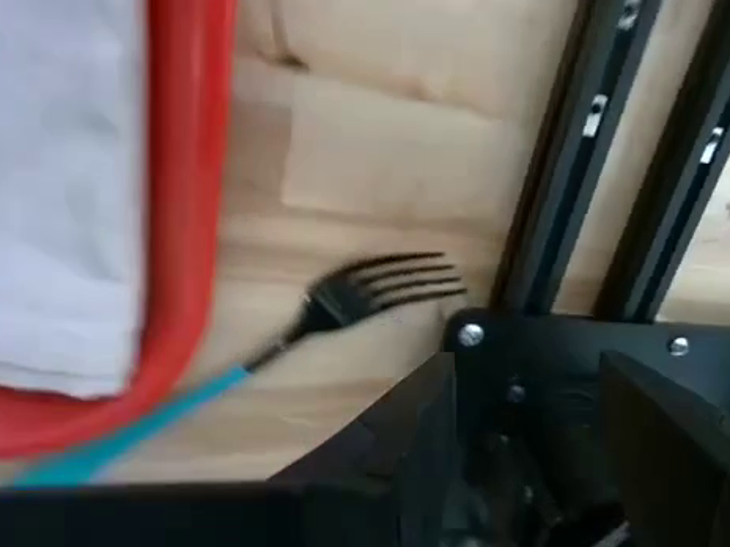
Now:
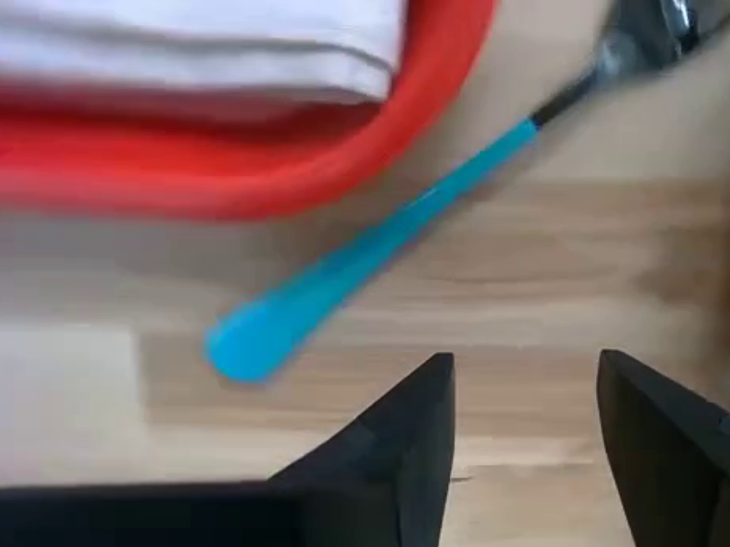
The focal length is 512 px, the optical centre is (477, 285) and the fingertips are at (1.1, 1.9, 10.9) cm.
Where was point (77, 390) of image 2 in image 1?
out of view
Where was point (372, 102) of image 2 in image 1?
[107, 397]
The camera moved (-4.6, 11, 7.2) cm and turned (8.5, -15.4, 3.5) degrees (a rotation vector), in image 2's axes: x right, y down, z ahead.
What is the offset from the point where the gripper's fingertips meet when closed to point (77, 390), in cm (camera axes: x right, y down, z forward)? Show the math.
In image 1: out of view, so can't triangulate
Depth ~ 15.4 cm
Right of the camera ~ -12.2 cm
Down from the camera ~ 3.2 cm
Offset = (right, down, depth) - fingertips = (-12.2, 3.2, 15.4) - (1.1, 1.9, 10.9) = (-13.3, 1.3, 4.5) cm
Between the fingers? no
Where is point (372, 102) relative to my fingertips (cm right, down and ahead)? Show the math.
In image 1: (107, 397)
Lens distortion: small
Corrected for the turn = (107, 397) rotated by (-8.5, 15.4, -3.5) degrees = (284, 475)
Disparity in y = 475 - 102 = 373 px
Pixels from centre = 475 - 285 = 190 px
Depth = (focal length * move down - pixels from centre * move ahead) / disparity = (512 * 11 - 190 * 7.2) / 373 = (5632 - 1368) / 373 = 4264 / 373 = 11.4 cm
Right of the camera = (x - centre x) * depth / focal length = (372 - 477) * 11.4 / 512 = -2.3 cm
Down from the camera = (y - centre y) * depth / focal length = (102 - 285) * 11.4 / 512 = -4.1 cm
Offset = (right, down, depth) - fingertips = (-2.3, -4.1, 11.4) - (1.1, 1.9, 10.9) = (-3.4, -6.0, 0.5) cm
Between the fingers? no
